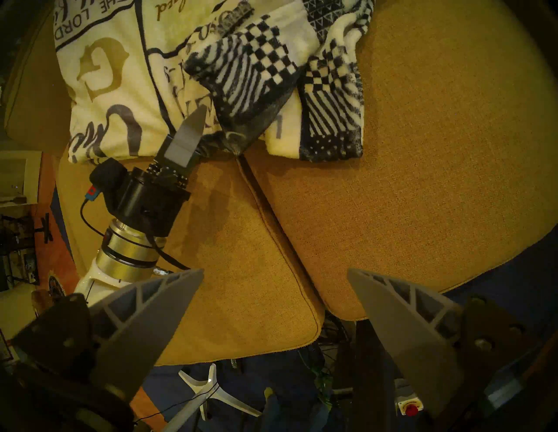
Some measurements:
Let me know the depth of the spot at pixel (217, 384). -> About 47.0 inches
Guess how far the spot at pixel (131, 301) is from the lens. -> About 2.8 inches
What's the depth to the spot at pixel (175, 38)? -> About 11.5 inches
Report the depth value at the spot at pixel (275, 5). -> About 7.2 inches
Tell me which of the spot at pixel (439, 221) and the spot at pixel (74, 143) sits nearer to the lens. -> The spot at pixel (439, 221)
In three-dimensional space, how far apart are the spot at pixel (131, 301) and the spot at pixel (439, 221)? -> About 11.5 inches
